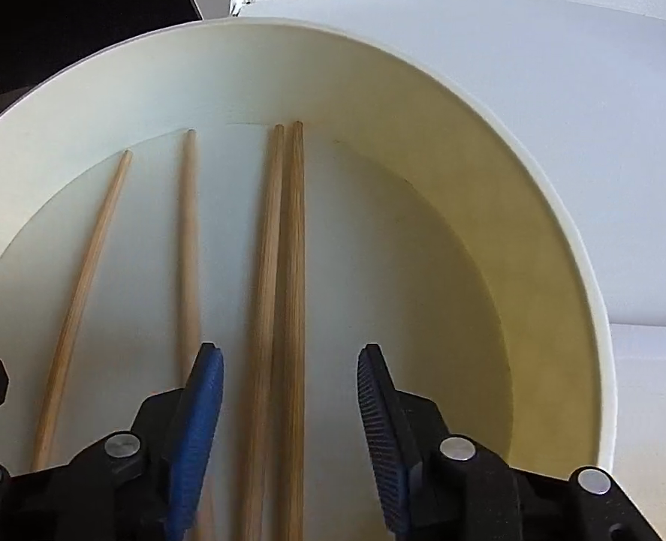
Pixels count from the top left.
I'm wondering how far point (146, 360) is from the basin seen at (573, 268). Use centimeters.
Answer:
about 15.3 cm
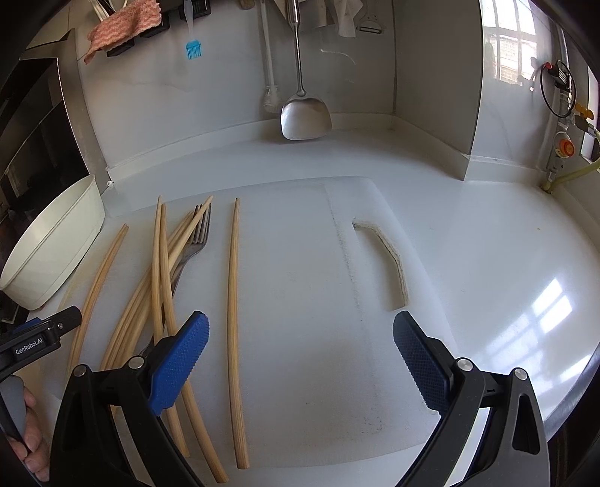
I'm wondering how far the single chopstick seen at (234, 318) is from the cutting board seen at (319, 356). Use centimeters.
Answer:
about 5.9 cm
